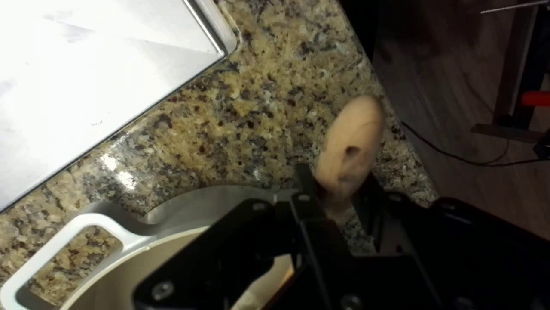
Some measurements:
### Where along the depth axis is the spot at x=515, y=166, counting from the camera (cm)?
142.5

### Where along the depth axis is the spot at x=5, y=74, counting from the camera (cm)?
23.5

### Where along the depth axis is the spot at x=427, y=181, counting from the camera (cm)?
33.7

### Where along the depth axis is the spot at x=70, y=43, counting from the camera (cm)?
23.8

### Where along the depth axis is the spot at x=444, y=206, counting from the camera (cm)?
12.2

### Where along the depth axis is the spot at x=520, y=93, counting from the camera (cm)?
124.0

